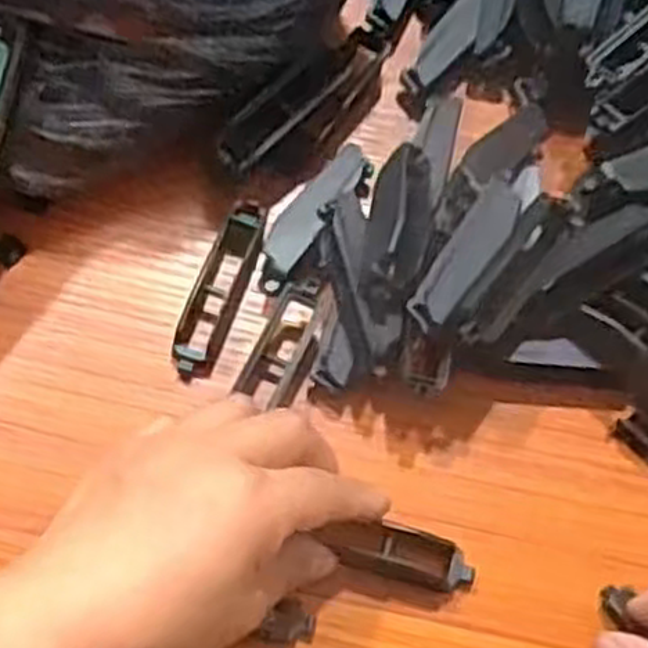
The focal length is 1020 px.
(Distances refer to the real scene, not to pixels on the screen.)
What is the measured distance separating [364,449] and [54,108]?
180mm

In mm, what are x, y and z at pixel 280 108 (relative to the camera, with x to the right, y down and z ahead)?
(-19, -89, 438)

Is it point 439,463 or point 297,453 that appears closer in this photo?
point 297,453

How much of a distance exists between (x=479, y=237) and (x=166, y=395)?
0.14 meters

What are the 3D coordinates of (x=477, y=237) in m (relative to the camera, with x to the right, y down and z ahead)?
(0.057, -0.032, 0.393)

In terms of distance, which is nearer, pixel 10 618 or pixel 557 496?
pixel 10 618

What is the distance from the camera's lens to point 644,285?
40.8 cm

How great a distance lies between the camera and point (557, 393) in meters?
0.42

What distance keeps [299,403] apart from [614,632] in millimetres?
146

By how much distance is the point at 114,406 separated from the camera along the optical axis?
402 millimetres

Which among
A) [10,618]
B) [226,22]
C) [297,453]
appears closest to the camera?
[10,618]

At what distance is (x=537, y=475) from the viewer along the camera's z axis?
406 mm

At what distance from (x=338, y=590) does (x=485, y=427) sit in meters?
0.09

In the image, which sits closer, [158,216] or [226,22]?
[226,22]

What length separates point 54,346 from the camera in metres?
0.41

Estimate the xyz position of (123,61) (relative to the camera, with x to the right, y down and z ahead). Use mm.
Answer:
(-78, -101, 404)

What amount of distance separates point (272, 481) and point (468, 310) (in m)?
0.10

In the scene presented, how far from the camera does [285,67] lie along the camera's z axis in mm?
427

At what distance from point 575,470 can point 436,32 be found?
20.4 cm

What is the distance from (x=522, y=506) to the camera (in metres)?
0.40

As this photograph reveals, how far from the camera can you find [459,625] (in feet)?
1.25

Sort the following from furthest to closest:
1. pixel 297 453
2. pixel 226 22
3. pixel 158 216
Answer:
pixel 158 216
pixel 226 22
pixel 297 453

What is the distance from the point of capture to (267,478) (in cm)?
32.6
